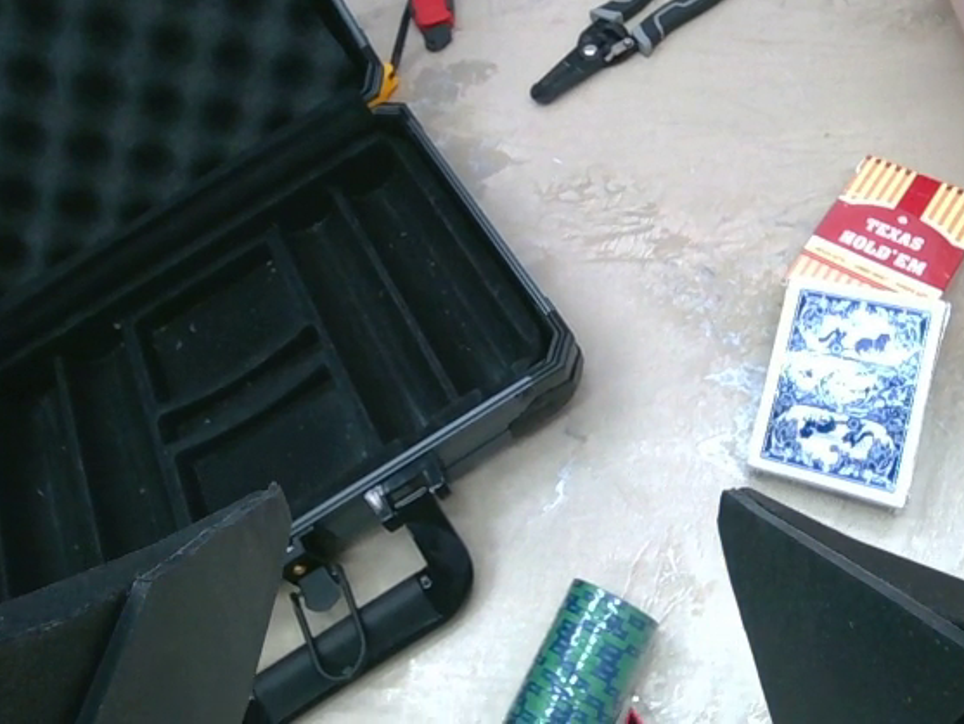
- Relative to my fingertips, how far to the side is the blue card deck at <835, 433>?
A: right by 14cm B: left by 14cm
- A
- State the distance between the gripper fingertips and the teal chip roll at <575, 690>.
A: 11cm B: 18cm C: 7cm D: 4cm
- B
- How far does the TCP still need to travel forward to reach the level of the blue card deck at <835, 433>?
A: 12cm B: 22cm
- A
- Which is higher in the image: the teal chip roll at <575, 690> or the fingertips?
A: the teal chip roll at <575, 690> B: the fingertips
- B
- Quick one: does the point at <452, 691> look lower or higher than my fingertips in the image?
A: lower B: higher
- A
